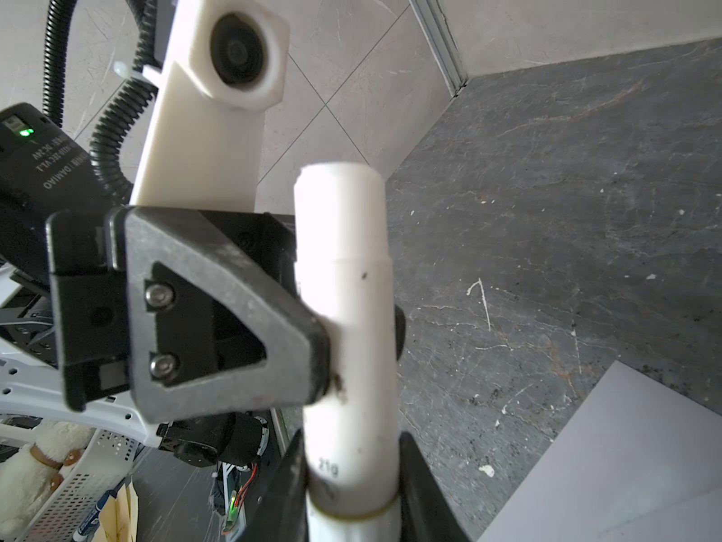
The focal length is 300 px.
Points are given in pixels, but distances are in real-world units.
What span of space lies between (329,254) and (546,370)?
295 mm

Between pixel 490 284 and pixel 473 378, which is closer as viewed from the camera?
pixel 473 378

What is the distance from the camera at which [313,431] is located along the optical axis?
0.068 metres

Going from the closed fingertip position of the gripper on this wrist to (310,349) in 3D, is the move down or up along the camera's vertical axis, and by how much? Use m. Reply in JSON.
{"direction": "up", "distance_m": 0.035}

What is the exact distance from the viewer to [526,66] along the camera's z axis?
0.566 metres

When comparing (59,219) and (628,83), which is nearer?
(59,219)

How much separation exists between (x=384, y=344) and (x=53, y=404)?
42.1cm

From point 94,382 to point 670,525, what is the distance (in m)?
0.324

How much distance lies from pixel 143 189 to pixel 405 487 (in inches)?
5.00

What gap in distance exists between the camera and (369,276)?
0.068m

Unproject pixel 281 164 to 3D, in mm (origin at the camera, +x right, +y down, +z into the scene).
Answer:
(-170, -211, 642)

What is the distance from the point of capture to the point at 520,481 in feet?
0.827

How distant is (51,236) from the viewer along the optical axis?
0.308 ft

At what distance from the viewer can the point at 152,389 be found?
96 mm

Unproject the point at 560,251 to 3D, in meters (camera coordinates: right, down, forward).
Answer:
(0.218, -0.019, 0.336)

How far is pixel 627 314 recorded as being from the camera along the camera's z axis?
0.881 feet

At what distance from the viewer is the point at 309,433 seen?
2.74 inches

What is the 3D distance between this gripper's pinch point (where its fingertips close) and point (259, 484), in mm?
414

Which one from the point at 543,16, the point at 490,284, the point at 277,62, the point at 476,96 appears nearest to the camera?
the point at 277,62

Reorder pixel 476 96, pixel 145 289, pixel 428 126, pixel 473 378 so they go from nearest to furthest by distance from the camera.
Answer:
1. pixel 145 289
2. pixel 473 378
3. pixel 476 96
4. pixel 428 126

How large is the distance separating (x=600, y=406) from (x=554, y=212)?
0.685ft

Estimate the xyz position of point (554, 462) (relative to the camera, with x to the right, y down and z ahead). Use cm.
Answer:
(15.5, 14.4, 24.5)

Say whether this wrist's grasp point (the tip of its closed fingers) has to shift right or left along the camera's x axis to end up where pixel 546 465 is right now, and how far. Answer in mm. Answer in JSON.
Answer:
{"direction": "right", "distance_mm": 152}

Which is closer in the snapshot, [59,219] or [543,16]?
[59,219]

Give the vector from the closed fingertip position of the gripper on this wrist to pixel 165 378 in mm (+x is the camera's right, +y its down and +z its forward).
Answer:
(-60, -18, 3)

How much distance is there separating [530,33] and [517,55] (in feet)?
0.152

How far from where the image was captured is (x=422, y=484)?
0.212 feet
